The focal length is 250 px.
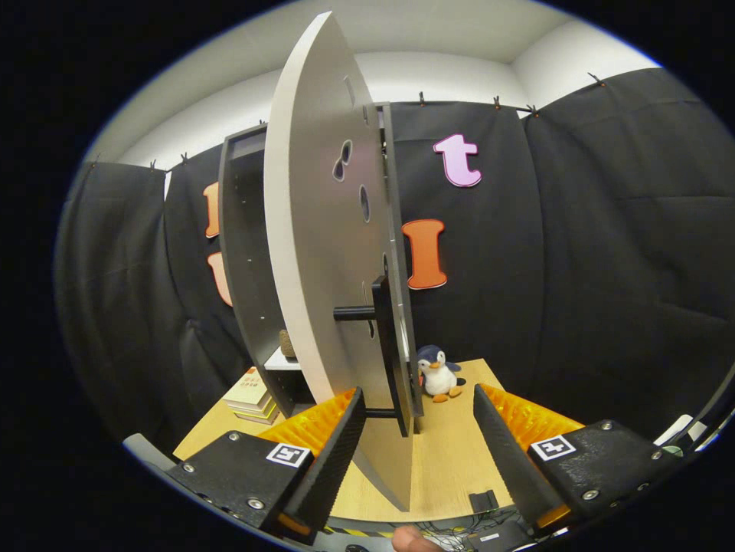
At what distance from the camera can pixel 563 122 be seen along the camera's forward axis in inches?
22.33

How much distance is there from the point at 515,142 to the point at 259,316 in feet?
3.756

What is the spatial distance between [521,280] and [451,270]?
0.294 meters

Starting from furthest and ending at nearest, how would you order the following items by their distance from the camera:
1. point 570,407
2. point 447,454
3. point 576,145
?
point 570,407 → point 576,145 → point 447,454

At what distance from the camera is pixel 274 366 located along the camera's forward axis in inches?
20.65

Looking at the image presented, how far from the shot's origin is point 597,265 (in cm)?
60.5

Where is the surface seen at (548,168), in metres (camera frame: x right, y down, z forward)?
(0.704, -0.525, 0.732)

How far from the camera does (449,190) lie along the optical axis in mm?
839

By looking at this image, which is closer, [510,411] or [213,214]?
[510,411]

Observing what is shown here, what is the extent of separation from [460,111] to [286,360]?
1167 millimetres

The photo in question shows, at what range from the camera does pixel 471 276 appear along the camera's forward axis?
880mm

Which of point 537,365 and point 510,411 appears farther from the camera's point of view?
point 537,365

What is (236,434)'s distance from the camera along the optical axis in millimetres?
72

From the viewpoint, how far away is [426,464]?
0.430 meters

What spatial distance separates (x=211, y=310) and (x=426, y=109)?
52.77 inches

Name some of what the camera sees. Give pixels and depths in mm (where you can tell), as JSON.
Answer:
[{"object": "toy penguin", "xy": [439, 372], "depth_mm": 673}, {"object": "dark bar handle", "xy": [384, 346]}, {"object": "wooden bench", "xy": [452, 459], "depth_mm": 423}, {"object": "cabinet door", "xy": [321, 253]}, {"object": "dark shoe cabinet", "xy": [244, 253], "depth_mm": 535}]

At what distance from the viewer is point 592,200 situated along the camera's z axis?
1.893 feet

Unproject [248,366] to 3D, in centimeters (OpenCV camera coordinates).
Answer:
(-57.4, 46.0, 100.5)
